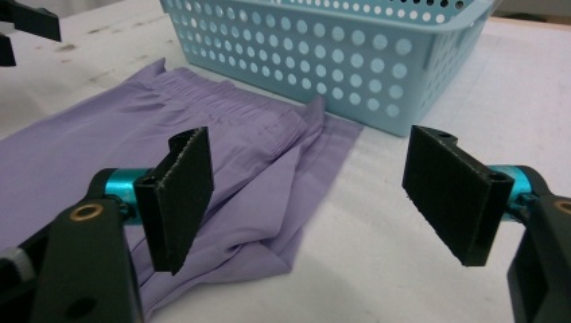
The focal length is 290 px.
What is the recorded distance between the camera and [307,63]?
228 millimetres

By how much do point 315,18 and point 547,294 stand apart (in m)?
0.188

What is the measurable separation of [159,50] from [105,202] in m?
0.373

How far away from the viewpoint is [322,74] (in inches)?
8.88

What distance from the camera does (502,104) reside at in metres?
0.239

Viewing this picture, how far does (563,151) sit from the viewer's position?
19.4 cm

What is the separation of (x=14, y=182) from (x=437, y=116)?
0.327m

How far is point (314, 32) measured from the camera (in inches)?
8.11

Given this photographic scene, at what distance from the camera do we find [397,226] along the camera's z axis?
16.1 centimetres

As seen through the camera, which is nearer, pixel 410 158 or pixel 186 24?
pixel 410 158

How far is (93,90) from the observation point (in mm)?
317

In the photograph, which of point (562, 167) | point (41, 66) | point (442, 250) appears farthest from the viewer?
point (41, 66)

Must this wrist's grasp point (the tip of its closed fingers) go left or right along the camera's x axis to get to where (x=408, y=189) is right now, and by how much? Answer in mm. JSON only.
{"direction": "right", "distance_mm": 40}

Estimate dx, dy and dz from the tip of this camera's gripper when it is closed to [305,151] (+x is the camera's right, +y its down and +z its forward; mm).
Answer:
(5, -13, 96)

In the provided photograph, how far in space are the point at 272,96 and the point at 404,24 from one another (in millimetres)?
138

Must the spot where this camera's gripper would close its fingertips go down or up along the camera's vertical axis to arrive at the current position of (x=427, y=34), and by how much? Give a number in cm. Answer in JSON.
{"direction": "up", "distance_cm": 7.6}

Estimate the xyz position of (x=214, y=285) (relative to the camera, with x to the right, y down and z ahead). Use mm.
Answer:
(-35, 63, 146)

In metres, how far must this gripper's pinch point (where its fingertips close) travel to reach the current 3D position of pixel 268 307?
0.068

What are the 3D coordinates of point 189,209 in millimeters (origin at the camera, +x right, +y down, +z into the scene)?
(-29, 15, 88)

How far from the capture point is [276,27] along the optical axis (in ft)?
0.737

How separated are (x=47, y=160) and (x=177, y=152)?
8.15 inches

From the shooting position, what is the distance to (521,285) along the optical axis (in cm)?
6.7

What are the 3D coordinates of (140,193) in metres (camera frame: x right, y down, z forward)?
(-0.035, 0.008, 0.071)

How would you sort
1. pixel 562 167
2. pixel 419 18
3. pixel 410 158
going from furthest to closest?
pixel 419 18 → pixel 562 167 → pixel 410 158

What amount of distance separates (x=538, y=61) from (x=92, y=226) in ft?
1.257

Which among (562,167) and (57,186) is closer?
(562,167)
